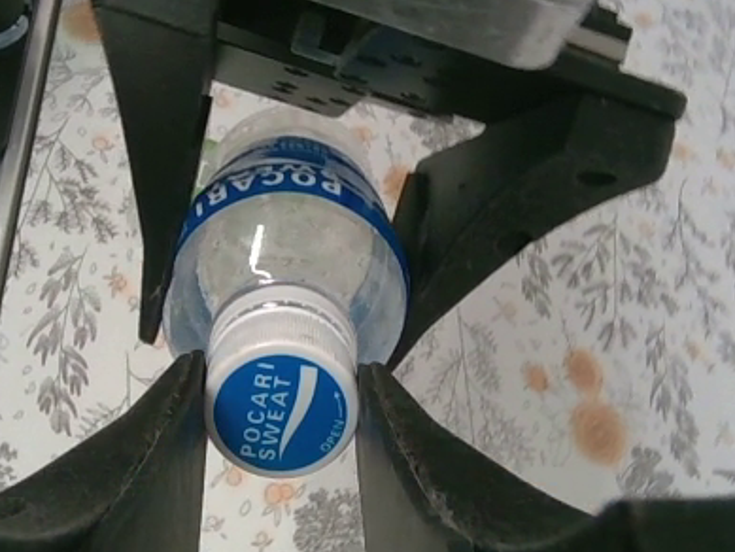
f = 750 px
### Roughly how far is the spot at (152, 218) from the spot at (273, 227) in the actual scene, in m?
0.034 m

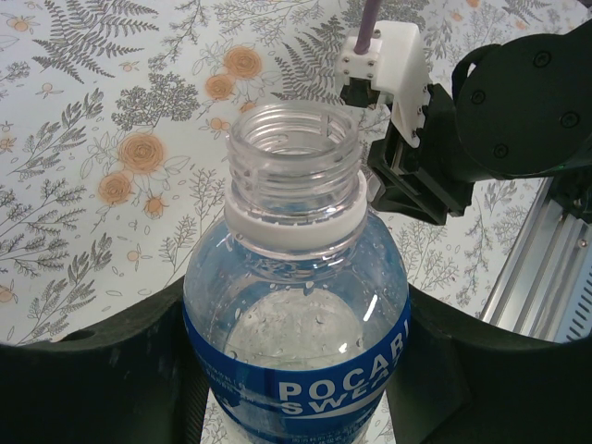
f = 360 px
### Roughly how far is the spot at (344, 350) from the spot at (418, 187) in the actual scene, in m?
0.210 m

